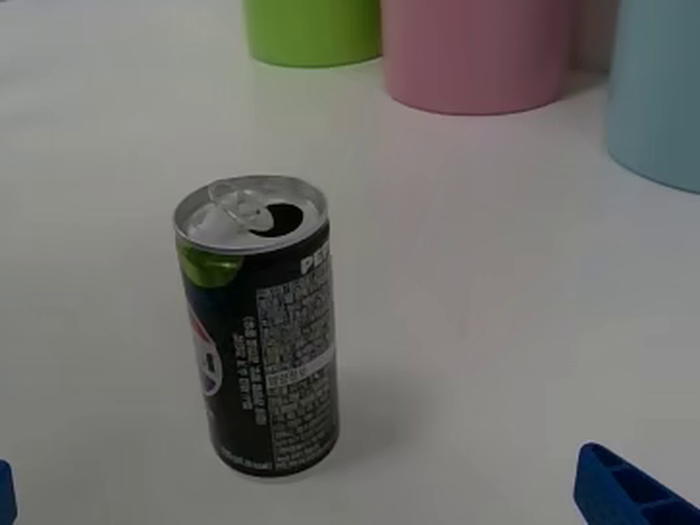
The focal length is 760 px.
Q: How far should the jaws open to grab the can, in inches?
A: 2.0 inches.
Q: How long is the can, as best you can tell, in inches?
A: 4.4 inches.
